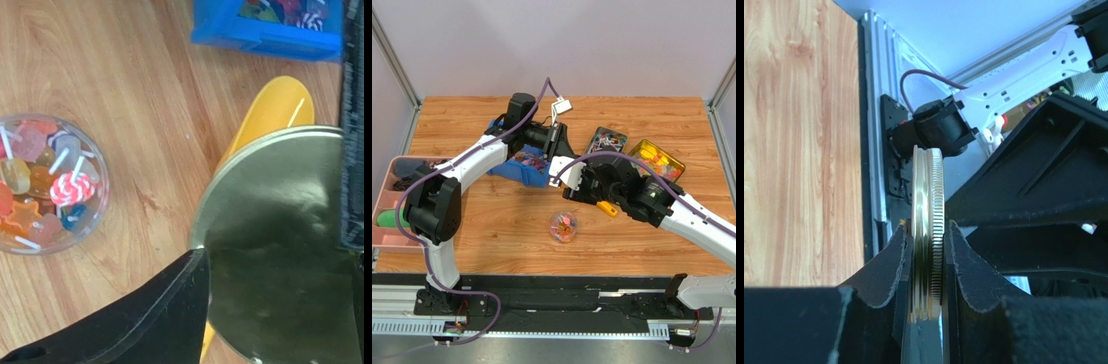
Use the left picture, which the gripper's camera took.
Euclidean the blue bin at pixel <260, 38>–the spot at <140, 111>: 10.4 cm
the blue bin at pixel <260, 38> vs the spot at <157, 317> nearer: The spot at <157, 317>
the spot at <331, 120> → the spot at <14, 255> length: 28.2 cm
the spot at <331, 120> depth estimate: 43.6 cm
